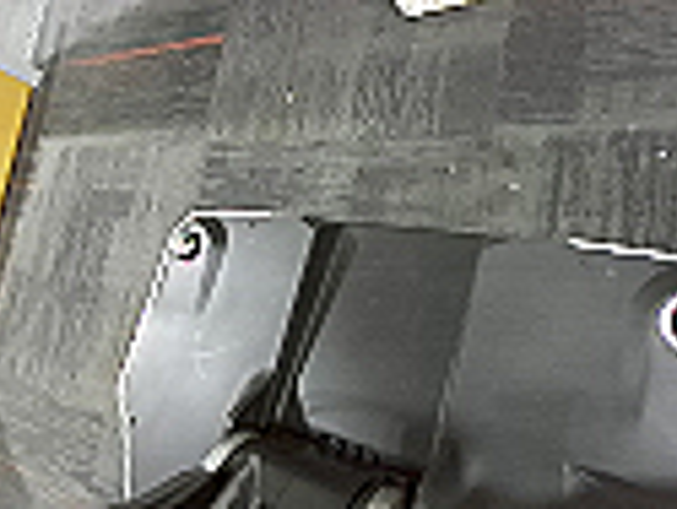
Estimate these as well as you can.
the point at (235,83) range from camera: 1.035 m
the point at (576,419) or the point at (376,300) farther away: the point at (376,300)
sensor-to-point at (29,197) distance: 1.345 m
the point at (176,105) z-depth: 1.114 m
